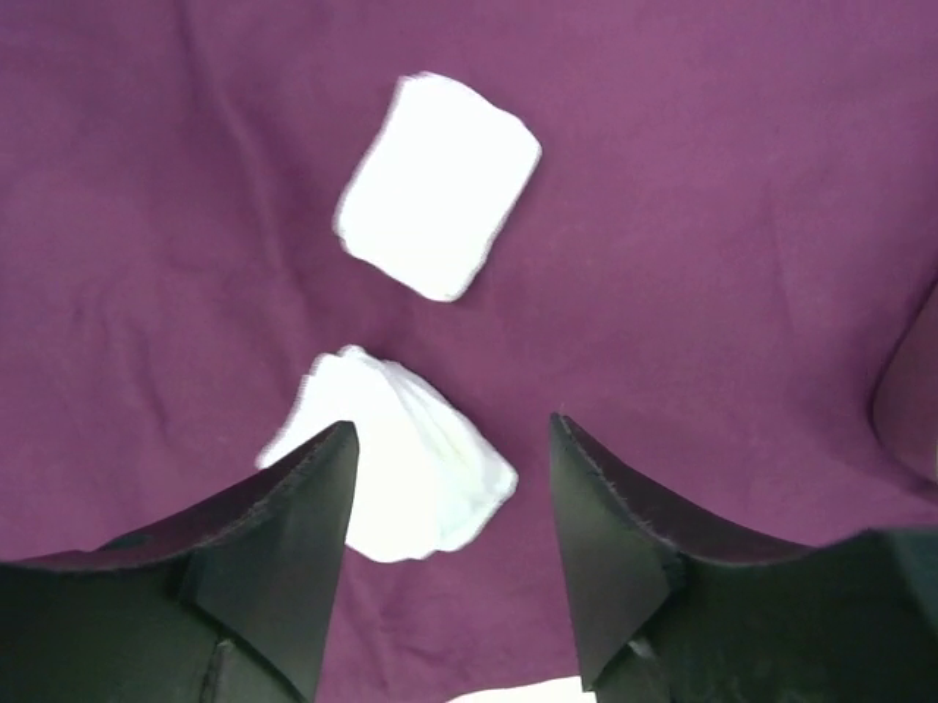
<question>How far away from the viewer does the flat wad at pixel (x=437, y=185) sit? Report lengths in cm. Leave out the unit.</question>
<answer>19.8</answer>
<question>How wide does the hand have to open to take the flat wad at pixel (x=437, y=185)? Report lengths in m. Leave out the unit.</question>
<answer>0.055</answer>
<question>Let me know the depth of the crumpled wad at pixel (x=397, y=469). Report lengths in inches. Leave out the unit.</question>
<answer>7.9</answer>
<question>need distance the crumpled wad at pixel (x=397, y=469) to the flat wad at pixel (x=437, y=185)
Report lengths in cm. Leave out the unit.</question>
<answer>9.8</answer>
